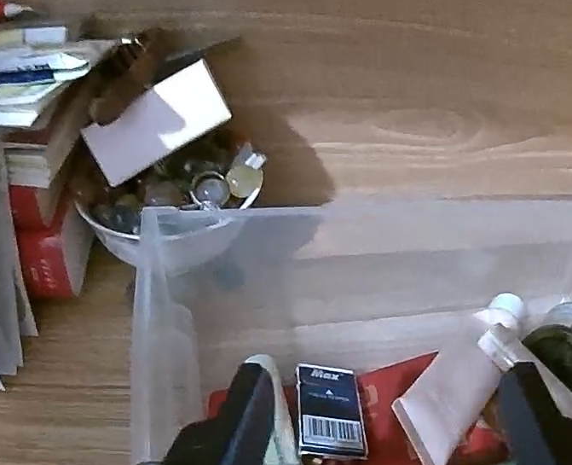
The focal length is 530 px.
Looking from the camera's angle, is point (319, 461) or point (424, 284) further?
point (424, 284)

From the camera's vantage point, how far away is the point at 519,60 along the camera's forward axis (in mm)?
327

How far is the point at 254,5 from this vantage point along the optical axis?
294 millimetres

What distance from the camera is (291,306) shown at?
0.901ft

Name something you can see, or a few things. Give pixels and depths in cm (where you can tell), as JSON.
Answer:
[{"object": "clear bin", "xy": [355, 236]}, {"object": "staple box", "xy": [332, 410], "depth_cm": 21.1}]

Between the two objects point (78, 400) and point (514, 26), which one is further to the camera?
point (514, 26)

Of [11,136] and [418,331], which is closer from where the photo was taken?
[11,136]

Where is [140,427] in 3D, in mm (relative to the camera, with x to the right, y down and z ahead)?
(-45, 56, 144)

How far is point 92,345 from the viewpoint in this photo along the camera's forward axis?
263 millimetres

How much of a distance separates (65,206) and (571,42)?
34.7cm

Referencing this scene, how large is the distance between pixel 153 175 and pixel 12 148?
0.081 metres

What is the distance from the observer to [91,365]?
0.832 ft

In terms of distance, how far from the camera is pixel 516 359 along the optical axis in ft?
0.682

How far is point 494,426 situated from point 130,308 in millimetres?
200

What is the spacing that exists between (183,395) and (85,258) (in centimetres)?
11.5

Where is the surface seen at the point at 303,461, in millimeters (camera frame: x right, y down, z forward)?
(4, 92, 198)

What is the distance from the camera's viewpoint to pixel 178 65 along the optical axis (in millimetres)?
250

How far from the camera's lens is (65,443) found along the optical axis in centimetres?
21.6
